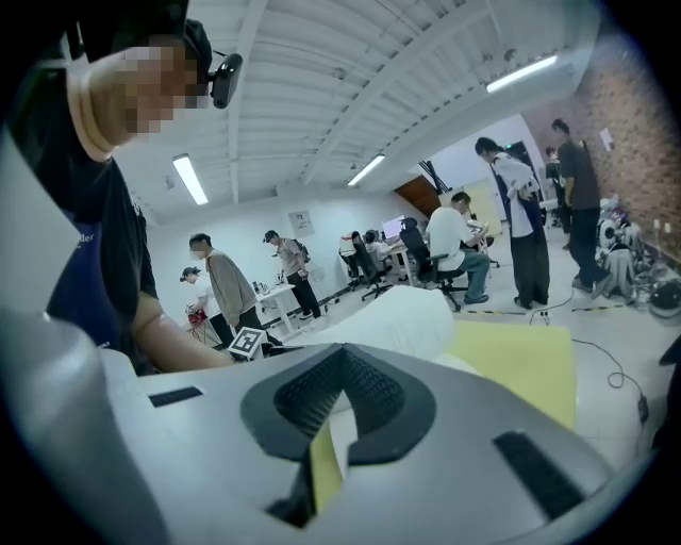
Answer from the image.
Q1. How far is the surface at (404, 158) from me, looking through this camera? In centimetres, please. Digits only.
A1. 334.8

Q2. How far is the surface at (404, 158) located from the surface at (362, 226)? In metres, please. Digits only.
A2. 2.112

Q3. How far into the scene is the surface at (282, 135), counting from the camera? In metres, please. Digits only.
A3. 1.965

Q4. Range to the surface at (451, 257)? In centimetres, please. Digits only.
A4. 151.7

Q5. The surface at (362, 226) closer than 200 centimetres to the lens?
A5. No.

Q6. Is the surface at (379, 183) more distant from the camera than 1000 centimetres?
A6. No.

